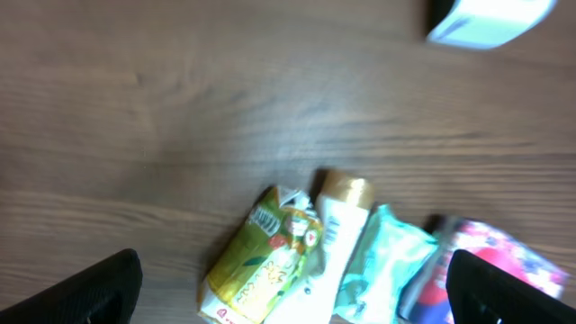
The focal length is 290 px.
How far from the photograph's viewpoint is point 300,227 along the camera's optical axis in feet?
0.831

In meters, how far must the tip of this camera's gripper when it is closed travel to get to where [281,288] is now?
0.177

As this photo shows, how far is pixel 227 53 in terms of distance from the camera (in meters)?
0.288

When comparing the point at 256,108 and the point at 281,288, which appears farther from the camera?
the point at 256,108

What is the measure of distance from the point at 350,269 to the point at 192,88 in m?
0.238

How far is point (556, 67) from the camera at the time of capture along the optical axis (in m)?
0.348

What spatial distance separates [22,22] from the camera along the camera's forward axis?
25.9 cm

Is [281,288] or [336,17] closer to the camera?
[281,288]

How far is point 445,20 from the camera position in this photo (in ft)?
0.926

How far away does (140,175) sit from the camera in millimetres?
277

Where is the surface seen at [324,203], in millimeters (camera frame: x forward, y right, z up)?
(262, 31, -36)

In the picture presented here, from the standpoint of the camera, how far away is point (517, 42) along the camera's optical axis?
0.339 m

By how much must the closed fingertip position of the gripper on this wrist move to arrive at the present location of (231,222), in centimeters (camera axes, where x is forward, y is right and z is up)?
(19.5, -5.6, -2.6)

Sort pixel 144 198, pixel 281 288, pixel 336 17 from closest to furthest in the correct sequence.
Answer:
pixel 281 288 < pixel 144 198 < pixel 336 17

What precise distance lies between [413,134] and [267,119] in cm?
16.1

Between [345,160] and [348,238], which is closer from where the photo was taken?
[348,238]

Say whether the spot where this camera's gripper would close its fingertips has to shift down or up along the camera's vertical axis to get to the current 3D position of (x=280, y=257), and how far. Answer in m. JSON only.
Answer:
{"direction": "down", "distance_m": 0.049}

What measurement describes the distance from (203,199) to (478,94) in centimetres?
32.5

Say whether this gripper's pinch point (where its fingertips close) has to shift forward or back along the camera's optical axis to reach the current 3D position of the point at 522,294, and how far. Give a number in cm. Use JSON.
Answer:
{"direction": "back", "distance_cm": 3.1}

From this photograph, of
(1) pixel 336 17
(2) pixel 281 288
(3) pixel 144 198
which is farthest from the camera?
(1) pixel 336 17

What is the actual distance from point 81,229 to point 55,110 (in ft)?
0.367

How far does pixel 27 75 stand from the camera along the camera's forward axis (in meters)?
0.261

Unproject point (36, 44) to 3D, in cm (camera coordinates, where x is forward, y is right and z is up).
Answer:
(26.1, -22.9, 10.7)

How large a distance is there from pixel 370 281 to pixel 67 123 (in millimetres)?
320

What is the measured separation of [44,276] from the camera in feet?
0.871

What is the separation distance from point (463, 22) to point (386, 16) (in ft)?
0.245

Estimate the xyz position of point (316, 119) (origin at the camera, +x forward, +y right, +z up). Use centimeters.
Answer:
(30.3, 2.8, 4.5)
